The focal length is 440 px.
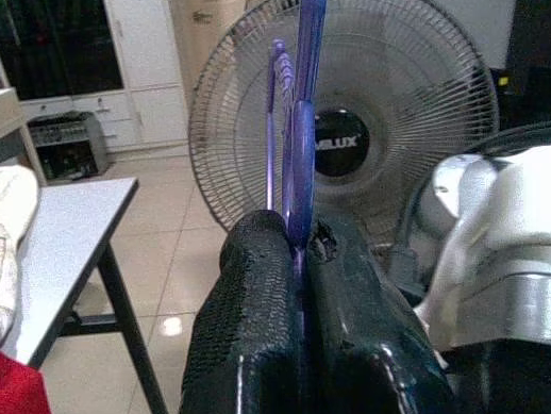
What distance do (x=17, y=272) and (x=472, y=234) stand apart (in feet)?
1.446

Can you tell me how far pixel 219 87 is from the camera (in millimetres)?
581

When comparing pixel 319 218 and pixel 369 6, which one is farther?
pixel 369 6

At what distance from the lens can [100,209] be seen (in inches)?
21.98

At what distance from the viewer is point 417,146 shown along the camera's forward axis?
1.869 ft

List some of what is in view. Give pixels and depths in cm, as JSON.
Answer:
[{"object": "standing fan", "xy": [347, 122], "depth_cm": 57.6}]

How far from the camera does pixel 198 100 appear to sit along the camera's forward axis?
1.920 ft

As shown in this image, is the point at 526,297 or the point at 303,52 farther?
the point at 526,297

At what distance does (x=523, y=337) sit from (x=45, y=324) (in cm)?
37.2

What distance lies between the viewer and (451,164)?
0.256m

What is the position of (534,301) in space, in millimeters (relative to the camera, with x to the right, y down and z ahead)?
(80, 29, 138)

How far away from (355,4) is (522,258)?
0.445 metres

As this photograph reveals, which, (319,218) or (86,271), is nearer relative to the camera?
(319,218)

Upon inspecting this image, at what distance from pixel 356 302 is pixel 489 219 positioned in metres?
0.126

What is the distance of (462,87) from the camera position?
526 millimetres

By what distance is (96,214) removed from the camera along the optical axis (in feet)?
1.799

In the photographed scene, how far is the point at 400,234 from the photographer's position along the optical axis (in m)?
0.271

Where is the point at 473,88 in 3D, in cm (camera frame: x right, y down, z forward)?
(23.4, -13.9, 52.0)
